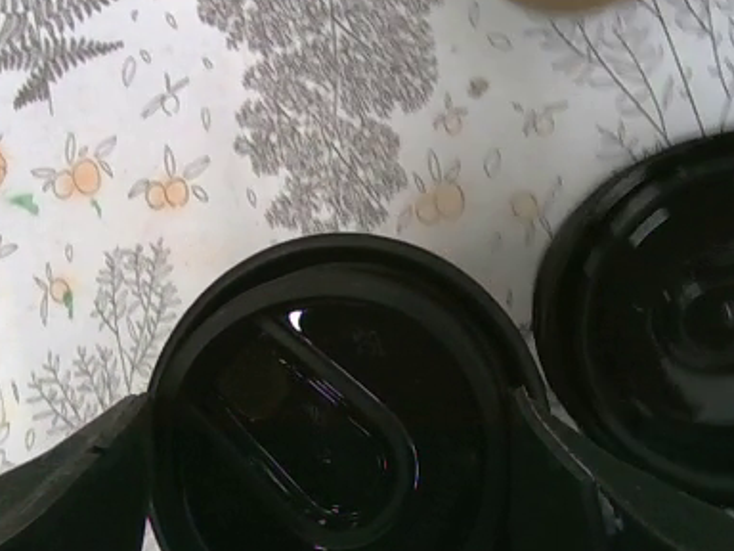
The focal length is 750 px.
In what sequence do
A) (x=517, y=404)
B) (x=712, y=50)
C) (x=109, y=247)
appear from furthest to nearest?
(x=109, y=247), (x=712, y=50), (x=517, y=404)

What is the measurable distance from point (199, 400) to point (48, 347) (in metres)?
0.154

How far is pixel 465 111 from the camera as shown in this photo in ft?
0.808

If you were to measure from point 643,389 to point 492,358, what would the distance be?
0.060m

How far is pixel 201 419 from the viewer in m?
0.145

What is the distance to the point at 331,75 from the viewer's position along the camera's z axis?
25.6 cm

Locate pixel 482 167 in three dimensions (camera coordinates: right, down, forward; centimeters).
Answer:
(3.7, -3.4, 24.5)

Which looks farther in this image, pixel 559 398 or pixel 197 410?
pixel 559 398

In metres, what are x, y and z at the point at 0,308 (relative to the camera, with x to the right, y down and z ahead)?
(-0.139, 0.013, 0.279)

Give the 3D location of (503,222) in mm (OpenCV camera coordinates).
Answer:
(43, -16, 242)

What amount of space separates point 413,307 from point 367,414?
0.022 metres

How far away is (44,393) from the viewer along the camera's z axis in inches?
10.79

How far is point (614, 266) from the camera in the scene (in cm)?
17.9

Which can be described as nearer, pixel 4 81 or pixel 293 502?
pixel 293 502

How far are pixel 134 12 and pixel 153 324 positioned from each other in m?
0.112

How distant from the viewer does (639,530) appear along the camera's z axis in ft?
0.275

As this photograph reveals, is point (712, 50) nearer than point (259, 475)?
No

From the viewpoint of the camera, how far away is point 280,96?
25.9 centimetres

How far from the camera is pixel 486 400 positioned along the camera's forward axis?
0.140 meters

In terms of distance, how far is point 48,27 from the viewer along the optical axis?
279mm

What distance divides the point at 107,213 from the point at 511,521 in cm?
19.1

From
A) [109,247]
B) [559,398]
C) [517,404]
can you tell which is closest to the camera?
[517,404]

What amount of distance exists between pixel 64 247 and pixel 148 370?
56 mm
